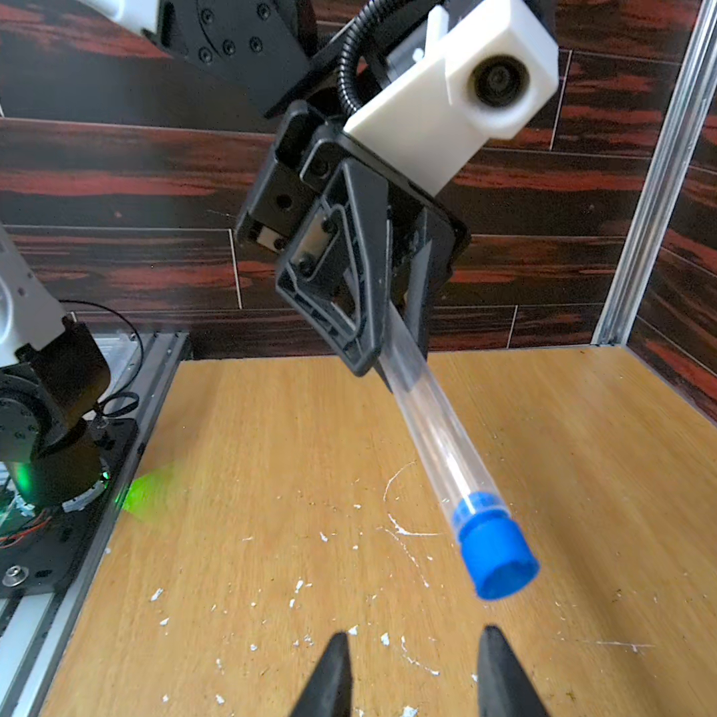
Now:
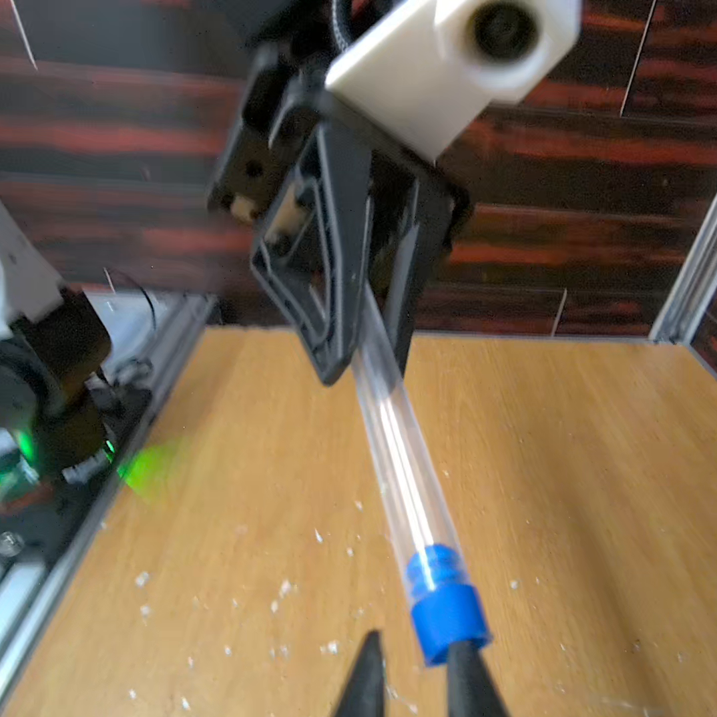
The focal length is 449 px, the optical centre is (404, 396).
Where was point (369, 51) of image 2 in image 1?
[385, 101]
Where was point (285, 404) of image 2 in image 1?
[272, 425]
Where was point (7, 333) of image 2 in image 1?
[14, 364]
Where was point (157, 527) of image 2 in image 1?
[164, 546]
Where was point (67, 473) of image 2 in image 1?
[65, 503]
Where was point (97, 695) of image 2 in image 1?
[130, 704]
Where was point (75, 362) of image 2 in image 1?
[77, 391]
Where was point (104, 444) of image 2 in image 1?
[100, 474]
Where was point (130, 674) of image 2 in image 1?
[160, 680]
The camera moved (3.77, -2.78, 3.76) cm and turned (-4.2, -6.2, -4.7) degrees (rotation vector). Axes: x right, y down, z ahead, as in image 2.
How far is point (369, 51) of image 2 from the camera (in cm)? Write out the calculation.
Match in image 1: (385, 101)
Lens distortion: small, but non-square pixels can throw off triangulation
Depth by eye ≈ 14.5 cm
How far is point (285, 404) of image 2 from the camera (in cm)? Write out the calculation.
Match in image 1: (272, 425)
Lens distortion: small
Without the rotation = (272, 425) rotated by (4.2, 6.2, 4.7) degrees = (323, 383)
Disparity in x = 323 − 285 = 38 px
Pixels from centre = 323 − 404 = -81 px
Depth = (focal length × move right − pixels from centre × move ahead) ÷ disparity = (449 × 3.77 − (-81) × 3.76) ÷ 38 = (1692.73 − (-304.56)) ÷ 38 = 1997.29 ÷ 38 = 52.6 cm
